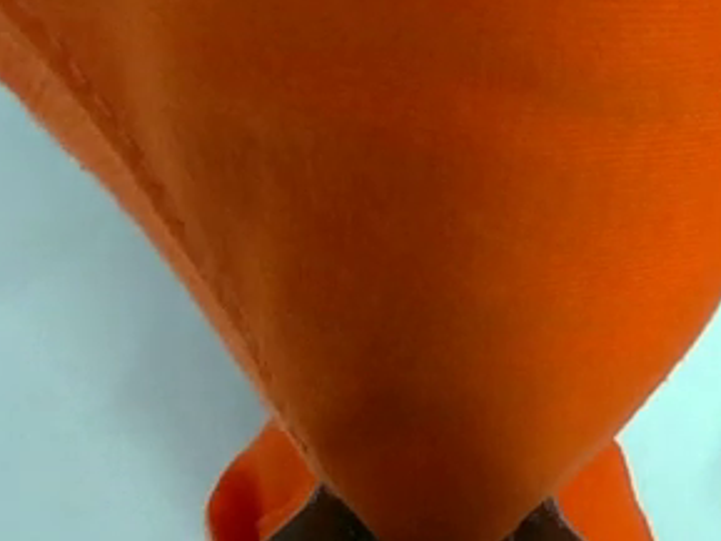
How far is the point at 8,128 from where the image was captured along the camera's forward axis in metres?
0.289

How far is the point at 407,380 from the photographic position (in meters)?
0.096

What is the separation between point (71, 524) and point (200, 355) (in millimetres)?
61

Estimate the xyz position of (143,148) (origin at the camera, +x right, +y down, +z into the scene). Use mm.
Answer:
(-22, -12, 105)

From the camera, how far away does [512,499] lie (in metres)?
0.100

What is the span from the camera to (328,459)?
0.331ft

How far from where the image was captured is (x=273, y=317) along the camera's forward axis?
10.0 centimetres

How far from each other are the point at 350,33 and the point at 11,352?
0.222 m

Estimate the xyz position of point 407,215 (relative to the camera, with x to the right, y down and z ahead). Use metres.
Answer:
(0.005, -0.005, 0.092)

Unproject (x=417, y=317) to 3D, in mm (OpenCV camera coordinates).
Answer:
(6, 5, 94)

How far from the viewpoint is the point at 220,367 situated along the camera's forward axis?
1.021 feet

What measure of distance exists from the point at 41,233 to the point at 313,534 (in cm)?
21.2

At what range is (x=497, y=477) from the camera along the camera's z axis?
0.324 ft

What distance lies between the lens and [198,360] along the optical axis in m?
0.308

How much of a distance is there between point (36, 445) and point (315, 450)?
206 millimetres

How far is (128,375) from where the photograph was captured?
0.298 meters
